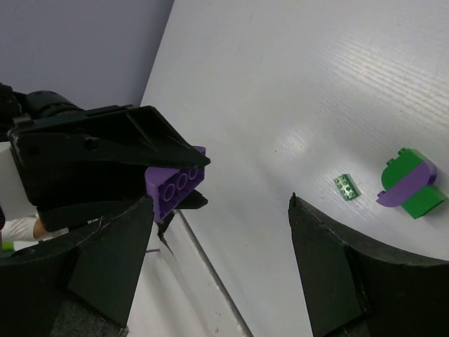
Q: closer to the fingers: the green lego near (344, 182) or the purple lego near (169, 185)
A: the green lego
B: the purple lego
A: B: the purple lego
